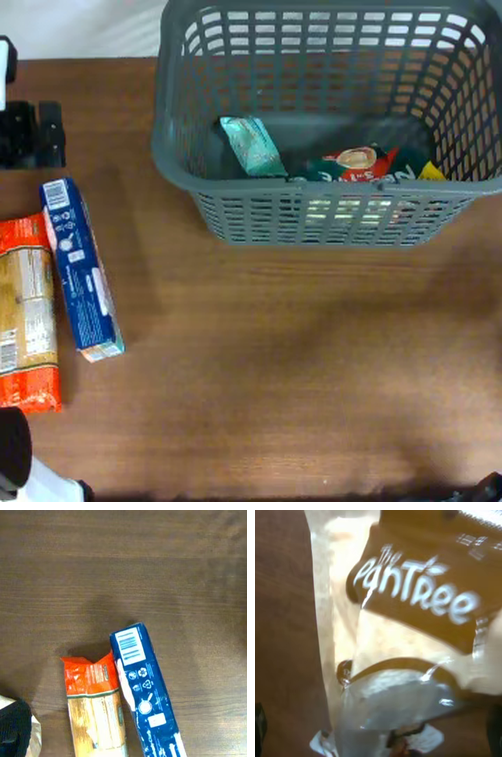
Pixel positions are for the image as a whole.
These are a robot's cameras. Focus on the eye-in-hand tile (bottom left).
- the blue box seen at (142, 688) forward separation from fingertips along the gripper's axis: 16.5 centimetres
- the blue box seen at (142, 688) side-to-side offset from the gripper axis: left 1.4 centimetres
